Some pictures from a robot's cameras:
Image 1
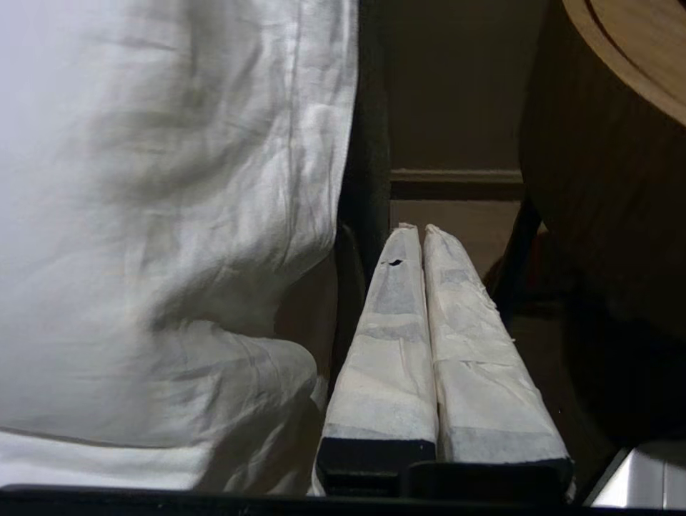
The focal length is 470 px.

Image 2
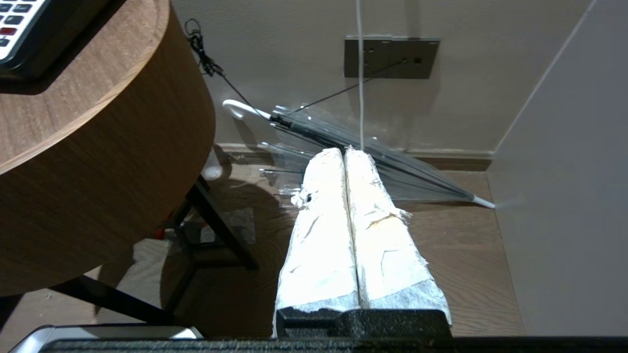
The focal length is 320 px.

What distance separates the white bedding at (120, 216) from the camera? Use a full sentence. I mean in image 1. The range from the camera to the white bedding at (120, 216) is 184 millimetres.
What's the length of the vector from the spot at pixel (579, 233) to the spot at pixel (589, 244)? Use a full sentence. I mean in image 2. The segment joining the spot at pixel (579, 233) and the spot at pixel (589, 244) has a length of 27 millimetres.
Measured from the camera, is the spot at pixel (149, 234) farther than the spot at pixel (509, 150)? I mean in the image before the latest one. No.
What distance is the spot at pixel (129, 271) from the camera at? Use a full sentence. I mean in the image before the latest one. The spot at pixel (129, 271) lies at roughly 182 millimetres from the camera.
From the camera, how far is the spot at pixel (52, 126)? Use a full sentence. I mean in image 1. The range from the camera to the spot at pixel (52, 126) is 181 millimetres.
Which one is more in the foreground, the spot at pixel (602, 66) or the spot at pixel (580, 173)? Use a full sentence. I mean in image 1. Between the spot at pixel (602, 66) and the spot at pixel (580, 173), the one more in the foreground is the spot at pixel (602, 66).
